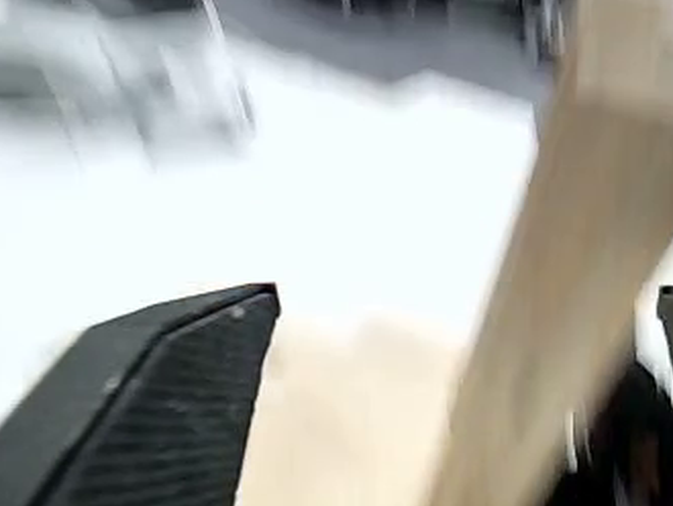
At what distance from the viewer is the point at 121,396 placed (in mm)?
66

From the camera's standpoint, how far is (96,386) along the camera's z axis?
67 mm

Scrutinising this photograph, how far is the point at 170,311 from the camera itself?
3.19 inches

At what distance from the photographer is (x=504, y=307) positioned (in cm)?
16.4

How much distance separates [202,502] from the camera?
80mm

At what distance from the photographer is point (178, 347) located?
7.5 cm

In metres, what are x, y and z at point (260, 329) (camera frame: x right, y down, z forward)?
(-0.011, 0.012, 0.098)

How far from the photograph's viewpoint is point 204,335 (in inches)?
3.18

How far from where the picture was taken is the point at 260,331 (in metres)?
0.098

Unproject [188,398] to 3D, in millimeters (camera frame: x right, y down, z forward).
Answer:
(-17, 17, 77)

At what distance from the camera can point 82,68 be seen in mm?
625
